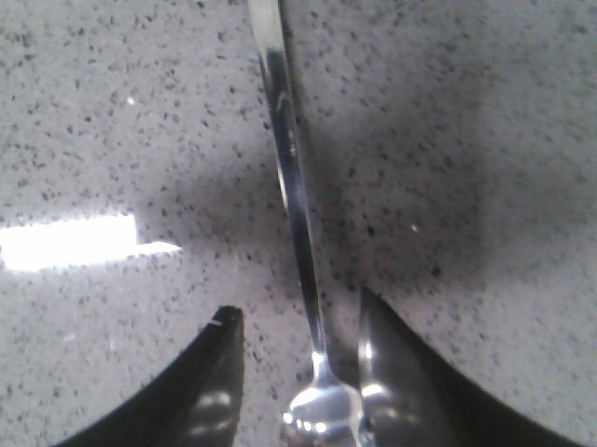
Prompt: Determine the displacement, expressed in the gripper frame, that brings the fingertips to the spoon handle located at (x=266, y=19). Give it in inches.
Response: left 0.5, up 3.0, forward 1.9

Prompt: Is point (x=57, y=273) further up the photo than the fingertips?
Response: yes

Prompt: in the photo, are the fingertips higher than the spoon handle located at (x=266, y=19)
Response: no

